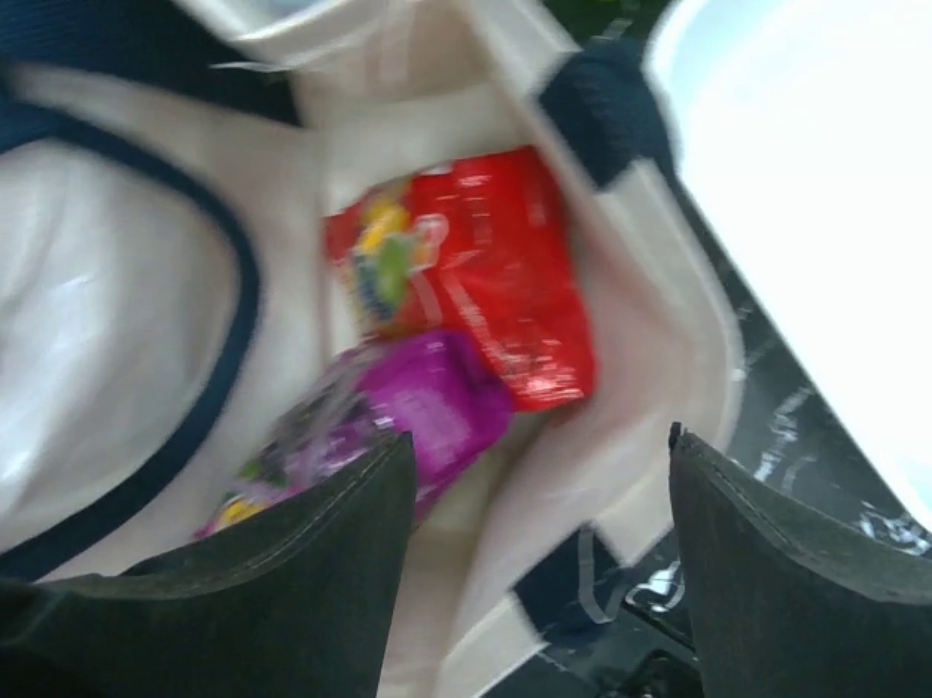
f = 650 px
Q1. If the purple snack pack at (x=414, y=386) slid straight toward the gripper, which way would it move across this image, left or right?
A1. right

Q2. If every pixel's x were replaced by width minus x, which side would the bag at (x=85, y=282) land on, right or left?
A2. right

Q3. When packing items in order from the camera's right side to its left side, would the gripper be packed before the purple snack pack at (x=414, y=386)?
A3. yes

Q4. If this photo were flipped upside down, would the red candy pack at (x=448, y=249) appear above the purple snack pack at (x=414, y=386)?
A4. no

